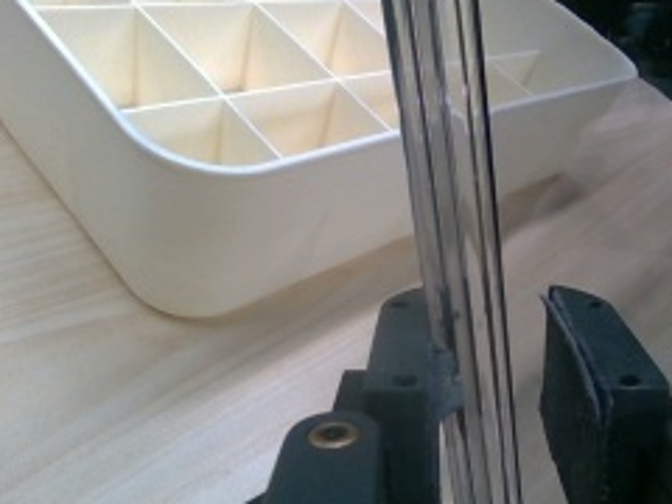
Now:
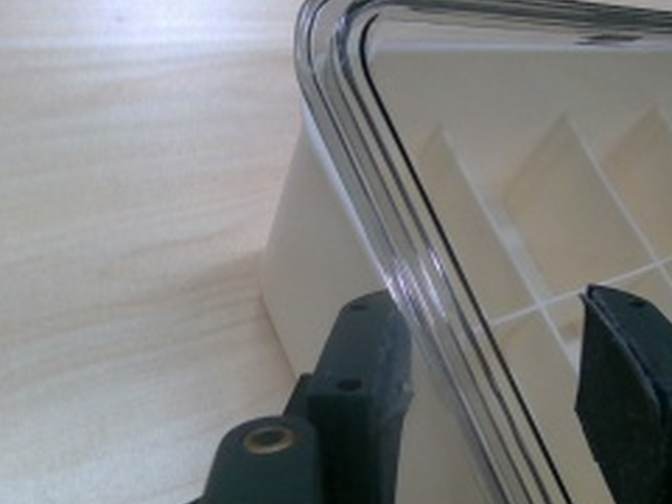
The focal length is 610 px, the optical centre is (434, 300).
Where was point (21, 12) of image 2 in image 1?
out of view
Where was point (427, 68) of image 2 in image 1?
out of view
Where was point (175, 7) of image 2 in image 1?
out of view
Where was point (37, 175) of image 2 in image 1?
out of view
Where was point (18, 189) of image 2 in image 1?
out of view
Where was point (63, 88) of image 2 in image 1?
out of view
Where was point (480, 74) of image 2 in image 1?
out of view
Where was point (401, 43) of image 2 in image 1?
out of view
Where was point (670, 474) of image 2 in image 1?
on the gripper
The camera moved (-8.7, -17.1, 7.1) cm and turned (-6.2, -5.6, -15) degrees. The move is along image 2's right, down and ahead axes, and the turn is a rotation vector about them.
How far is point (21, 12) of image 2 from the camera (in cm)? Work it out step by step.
In image 1: out of view, so can't triangulate
Estimated depth ≈ 19.3 cm
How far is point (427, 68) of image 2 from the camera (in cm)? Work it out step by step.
In image 1: out of view, so can't triangulate
Estimated depth ≈ 16.3 cm
